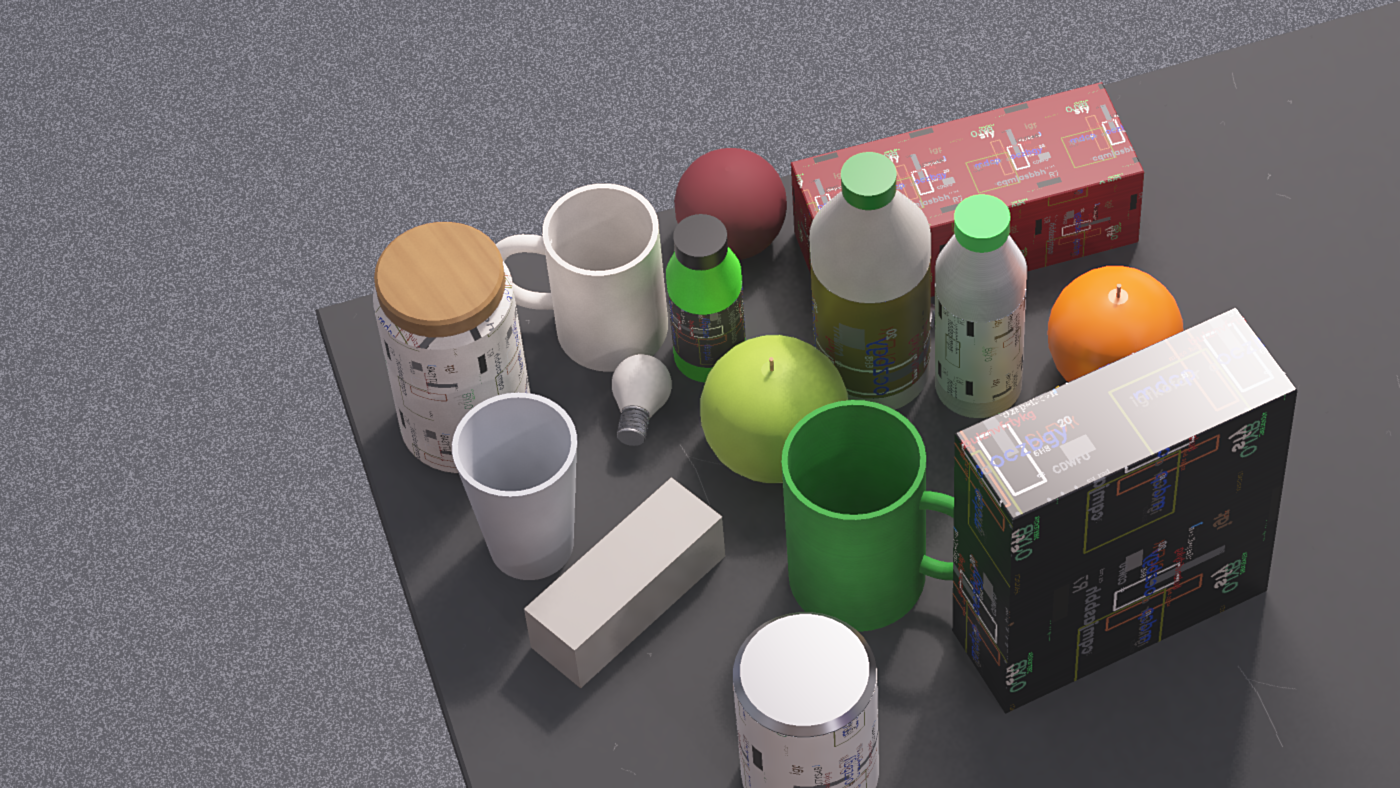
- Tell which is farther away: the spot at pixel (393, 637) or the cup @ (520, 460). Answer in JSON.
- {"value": "spot at pixel (393, 637)"}
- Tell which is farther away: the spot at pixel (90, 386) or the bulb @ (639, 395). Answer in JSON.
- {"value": "spot at pixel (90, 386)"}
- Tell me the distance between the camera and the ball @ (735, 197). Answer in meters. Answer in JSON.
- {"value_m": 2.02}
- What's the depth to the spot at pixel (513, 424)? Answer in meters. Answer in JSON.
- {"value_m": 1.92}
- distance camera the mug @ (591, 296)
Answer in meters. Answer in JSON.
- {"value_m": 1.97}
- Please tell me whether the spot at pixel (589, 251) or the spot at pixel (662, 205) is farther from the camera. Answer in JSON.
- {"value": "spot at pixel (662, 205)"}
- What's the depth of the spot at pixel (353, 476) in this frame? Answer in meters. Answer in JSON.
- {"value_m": 3.09}
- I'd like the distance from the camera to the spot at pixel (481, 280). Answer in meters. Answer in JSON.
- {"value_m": 1.89}
